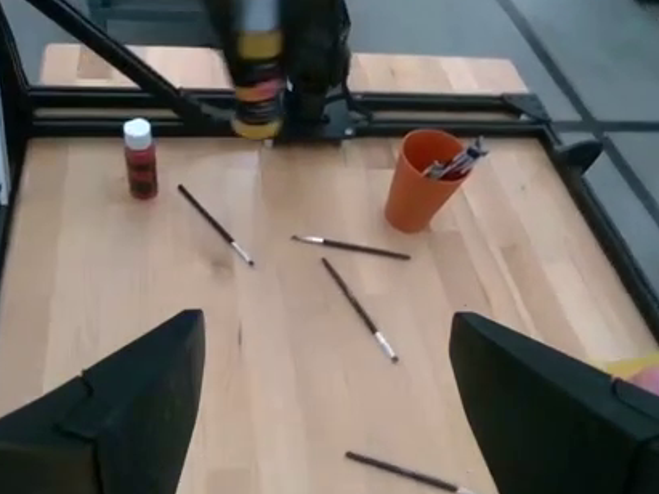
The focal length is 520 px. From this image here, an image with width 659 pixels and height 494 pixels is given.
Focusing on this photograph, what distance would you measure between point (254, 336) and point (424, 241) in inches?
9.70

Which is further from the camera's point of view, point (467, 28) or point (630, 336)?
point (467, 28)

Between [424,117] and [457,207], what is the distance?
0.155 m

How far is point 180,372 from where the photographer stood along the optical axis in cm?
8.5

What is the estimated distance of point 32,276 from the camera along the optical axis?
510 mm

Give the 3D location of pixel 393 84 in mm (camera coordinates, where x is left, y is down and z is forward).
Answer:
(-97, -251, 811)

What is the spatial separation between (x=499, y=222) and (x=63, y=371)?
0.541 metres

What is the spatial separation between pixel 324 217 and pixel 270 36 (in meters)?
0.318

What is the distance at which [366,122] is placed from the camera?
0.727 metres

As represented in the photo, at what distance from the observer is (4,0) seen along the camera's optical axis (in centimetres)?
51.4

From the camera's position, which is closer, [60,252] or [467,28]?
[60,252]

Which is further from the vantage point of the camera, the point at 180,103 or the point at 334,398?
the point at 180,103

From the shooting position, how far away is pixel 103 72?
0.696 meters

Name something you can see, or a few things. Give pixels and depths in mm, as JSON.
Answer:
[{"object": "thin dark-handled brushes", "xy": [358, 307], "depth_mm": 570}]

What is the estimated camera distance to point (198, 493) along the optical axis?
434 mm

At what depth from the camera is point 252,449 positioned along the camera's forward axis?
18.29 inches

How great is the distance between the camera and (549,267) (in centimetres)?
66.6

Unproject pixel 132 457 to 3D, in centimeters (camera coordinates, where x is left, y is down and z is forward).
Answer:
(2.6, 2.8, 6.6)
